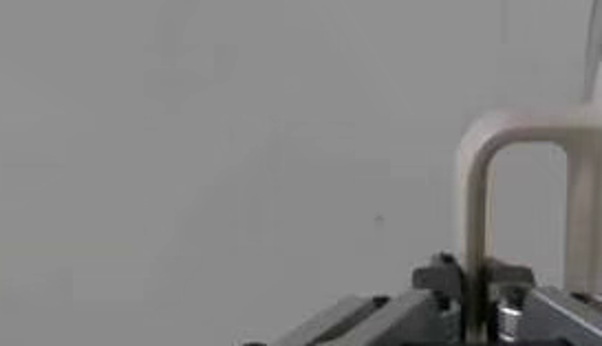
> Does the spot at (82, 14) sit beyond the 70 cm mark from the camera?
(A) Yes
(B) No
B
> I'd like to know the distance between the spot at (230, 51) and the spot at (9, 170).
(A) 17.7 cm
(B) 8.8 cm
A
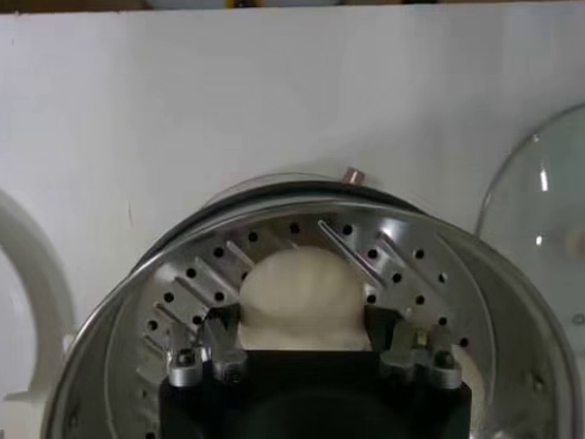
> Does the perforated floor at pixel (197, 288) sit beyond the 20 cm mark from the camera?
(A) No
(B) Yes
B
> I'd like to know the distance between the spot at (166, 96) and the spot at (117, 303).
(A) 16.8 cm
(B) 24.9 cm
B
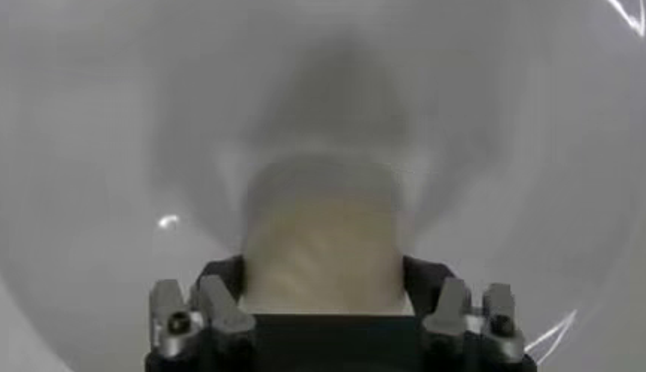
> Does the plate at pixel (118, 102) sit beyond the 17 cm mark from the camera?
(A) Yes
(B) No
A
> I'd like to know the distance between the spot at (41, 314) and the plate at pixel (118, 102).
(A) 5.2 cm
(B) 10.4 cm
B
